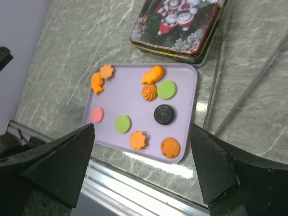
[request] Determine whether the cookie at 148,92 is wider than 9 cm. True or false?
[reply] False.
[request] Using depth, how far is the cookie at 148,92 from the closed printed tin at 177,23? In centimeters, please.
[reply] Straight line: 15.9 cm.
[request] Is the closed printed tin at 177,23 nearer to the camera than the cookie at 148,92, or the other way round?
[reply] The closed printed tin.
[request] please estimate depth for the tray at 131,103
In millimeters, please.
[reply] Roughly 450 mm.
